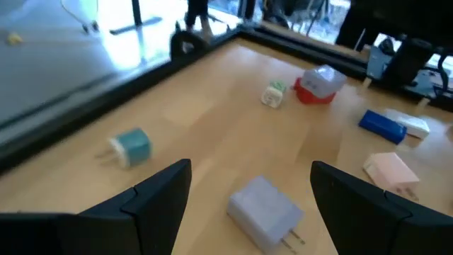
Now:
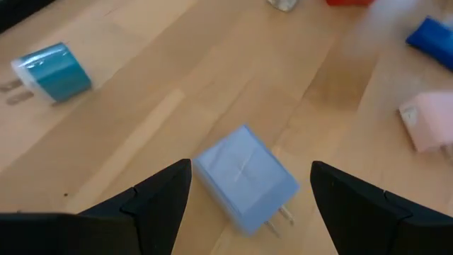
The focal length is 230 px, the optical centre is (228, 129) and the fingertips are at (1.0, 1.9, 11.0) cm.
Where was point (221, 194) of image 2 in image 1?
[251, 219]
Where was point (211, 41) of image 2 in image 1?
[228, 127]
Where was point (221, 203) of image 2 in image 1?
[251, 229]
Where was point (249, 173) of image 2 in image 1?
[268, 204]
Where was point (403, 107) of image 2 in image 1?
[366, 164]
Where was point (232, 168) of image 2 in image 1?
[256, 200]
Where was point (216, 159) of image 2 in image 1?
[245, 195]
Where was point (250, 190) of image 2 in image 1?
[271, 214]
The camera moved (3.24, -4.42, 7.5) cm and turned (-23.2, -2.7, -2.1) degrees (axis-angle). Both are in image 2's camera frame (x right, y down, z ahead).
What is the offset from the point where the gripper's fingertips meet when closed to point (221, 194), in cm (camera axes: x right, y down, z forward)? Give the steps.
Same point in image 1: (251, 219)
Lens distortion: small
With the camera's turn undone = (251, 219) rotated by (23.2, 2.7, 2.1) degrees = (259, 123)
Parallax in y = 123 - 194 = -71 px
Pixels from centre = 123 - 129 = -6 px
Depth = (focal length * move down - pixels from centre * move ahead) / parallax = (230 * (-4.42) - (-6) * 7.5) / (-71) = (-1016.6 - (-45)) / (-71) = -971.6 / (-71) = 13.7 cm
Right of the camera = (x - centre x) * depth / focal length = (221 - 228) * 13.7 / 230 = -0.4 cm
Down from the camera = (y - centre y) * depth / focal length = (194 - 129) * 13.7 / 230 = 3.9 cm
Offset = (right, down, depth) - fingertips = (-0.4, 3.9, 13.7) - (1.0, 1.9, 11.0) = (-1.4, 2.0, 2.7) cm
Between the fingers? no
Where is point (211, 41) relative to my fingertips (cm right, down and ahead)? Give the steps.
Same point in image 1: (228, 127)
Lens distortion: small
With the camera's turn undone = (228, 127) rotated by (23.2, 2.7, 2.1) degrees = (241, 28)
Parallax in x = 241 - 211 = 30 px
Pixels from centre = 241 - 228 = 13 px
Depth = (focal length * move right - pixels from centre * move ahead) / parallax = (230 * 3.24 - 13 * 7.5) / 30 = (745.2 - 97.5) / 30 = 647.7 / 30 = 21.6 cm
Right of the camera = (x - centre x) * depth / focal length = (211 - 228) * 21.6 / 230 = -1.6 cm
Down from the camera = (y - centre y) * depth / focal length = (41 - 129) * 21.6 / 230 = -8.3 cm
Offset = (right, down, depth) - fingertips = (-1.6, -8.3, 21.6) - (1.0, 1.9, 11.0) = (-2.6, -10.2, 10.6) cm
Between the fingers? no
